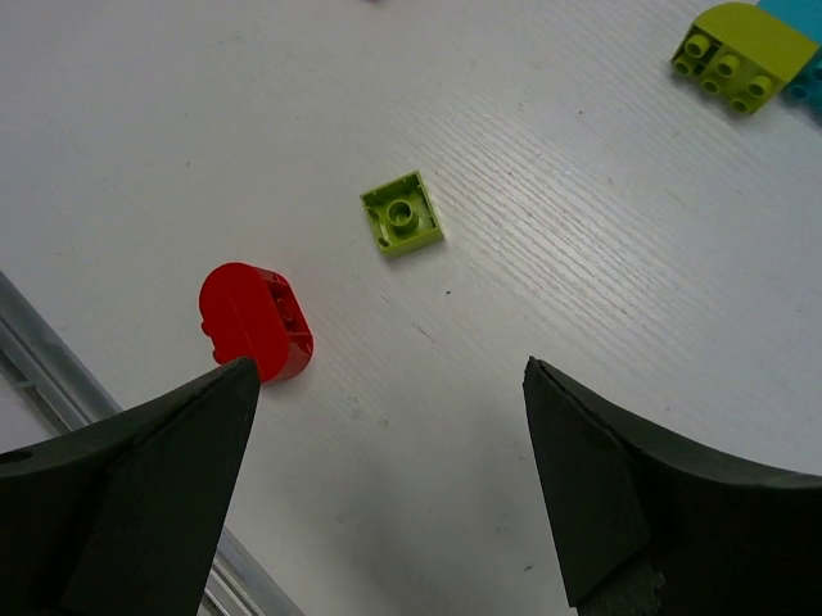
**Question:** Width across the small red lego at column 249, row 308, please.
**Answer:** Approximately 2 inches

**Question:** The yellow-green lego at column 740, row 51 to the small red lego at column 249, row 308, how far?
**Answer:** Approximately 10 inches

